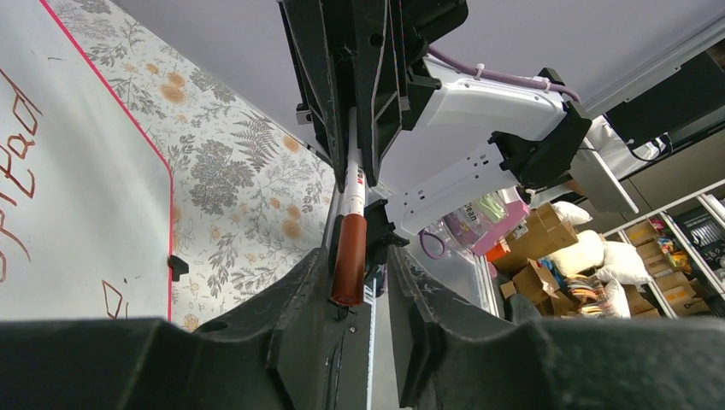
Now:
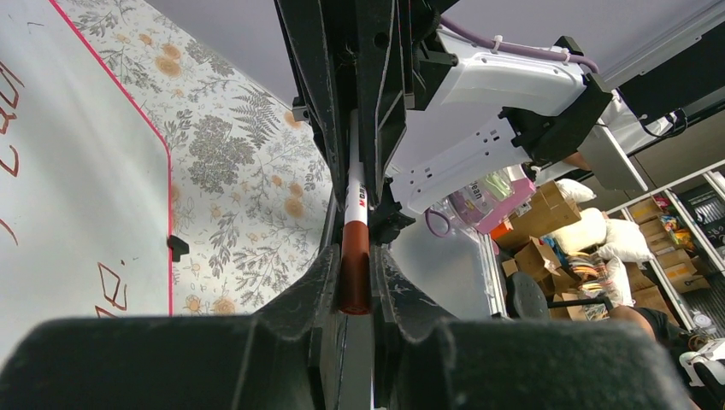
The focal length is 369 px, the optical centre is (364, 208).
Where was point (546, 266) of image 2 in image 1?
[545, 289]
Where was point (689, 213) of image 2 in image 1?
[685, 236]
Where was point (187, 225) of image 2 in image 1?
[187, 246]
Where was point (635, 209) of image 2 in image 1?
[632, 232]
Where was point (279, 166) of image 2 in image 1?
[278, 188]
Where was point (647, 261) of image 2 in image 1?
[646, 284]
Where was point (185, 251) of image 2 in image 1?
[185, 271]
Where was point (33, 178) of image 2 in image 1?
[47, 200]
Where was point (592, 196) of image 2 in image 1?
[589, 218]
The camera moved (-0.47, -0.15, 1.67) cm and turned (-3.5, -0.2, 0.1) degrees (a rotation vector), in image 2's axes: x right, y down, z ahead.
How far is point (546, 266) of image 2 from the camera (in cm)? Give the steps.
Match in image 1: (545, 289)
Lens distortion: small
Corrected for the turn = (545, 289) rotated by (3.5, 0.2, -0.1) degrees = (545, 265)
Disparity in x = 545 - 546 = -1 px, too small to triangulate
Estimated depth: about 293.1 cm
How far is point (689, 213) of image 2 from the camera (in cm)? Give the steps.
Match in image 1: (685, 236)
Lens distortion: small
Corrected for the turn = (685, 236) rotated by (3.5, 0.2, -0.1) degrees = (686, 213)
Disparity in x = 686 - 689 = -3 px, too small to triangulate
Estimated depth: about 332.7 cm
